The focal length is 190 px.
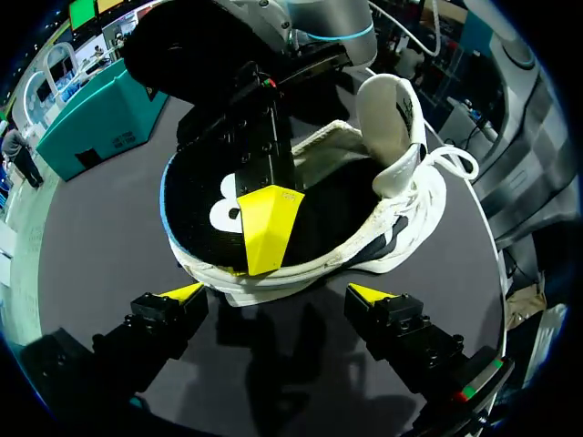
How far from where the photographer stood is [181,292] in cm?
8.6

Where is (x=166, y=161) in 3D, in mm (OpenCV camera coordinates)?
(-180, -85, 240)

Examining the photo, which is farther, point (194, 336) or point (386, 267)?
point (386, 267)

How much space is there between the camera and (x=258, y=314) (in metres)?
0.166

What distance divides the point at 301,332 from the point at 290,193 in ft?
0.473

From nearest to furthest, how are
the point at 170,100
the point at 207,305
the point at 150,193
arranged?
the point at 207,305, the point at 150,193, the point at 170,100

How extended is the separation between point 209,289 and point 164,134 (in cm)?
27.8

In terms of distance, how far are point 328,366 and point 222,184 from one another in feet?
0.615

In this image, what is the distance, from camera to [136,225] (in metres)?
0.195

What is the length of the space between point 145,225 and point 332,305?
0.777 feet

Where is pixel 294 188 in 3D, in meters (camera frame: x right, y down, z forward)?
(0.004, -0.013, 0.083)

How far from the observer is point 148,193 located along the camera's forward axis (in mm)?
216

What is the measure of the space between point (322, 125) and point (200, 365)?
1.202 feet

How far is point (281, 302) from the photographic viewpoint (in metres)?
0.172

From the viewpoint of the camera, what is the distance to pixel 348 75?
42.0cm

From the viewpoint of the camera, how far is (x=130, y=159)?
0.797 ft

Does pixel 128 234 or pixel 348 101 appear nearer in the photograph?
pixel 128 234

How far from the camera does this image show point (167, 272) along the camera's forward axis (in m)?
0.175

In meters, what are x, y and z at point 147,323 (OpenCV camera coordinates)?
(-0.054, 0.041, 0.052)

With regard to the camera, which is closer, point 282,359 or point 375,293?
point 375,293

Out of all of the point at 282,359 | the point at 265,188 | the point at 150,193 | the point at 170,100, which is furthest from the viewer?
the point at 170,100

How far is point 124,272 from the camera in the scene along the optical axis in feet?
0.549
